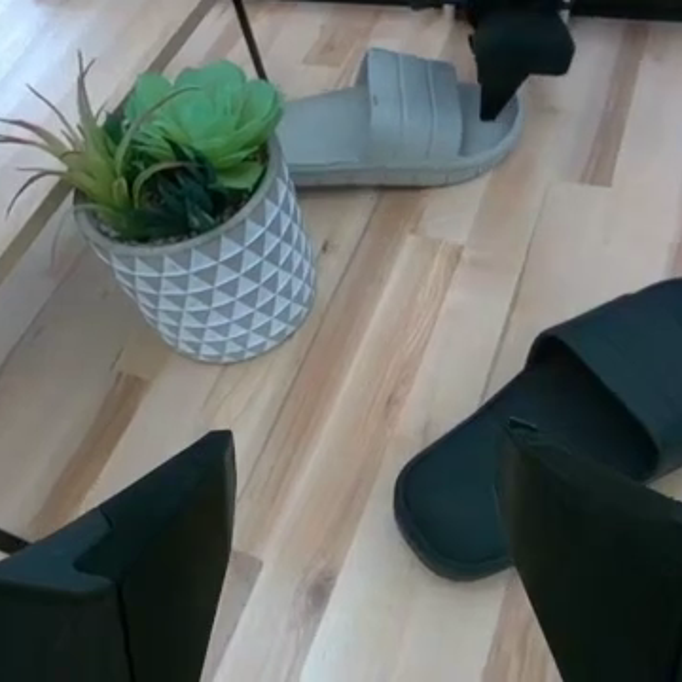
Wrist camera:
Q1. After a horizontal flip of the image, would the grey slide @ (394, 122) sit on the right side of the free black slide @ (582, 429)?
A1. Yes.

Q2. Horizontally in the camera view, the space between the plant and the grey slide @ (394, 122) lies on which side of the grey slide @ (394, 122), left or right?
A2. Left.

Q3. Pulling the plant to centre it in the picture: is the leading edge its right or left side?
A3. Right.

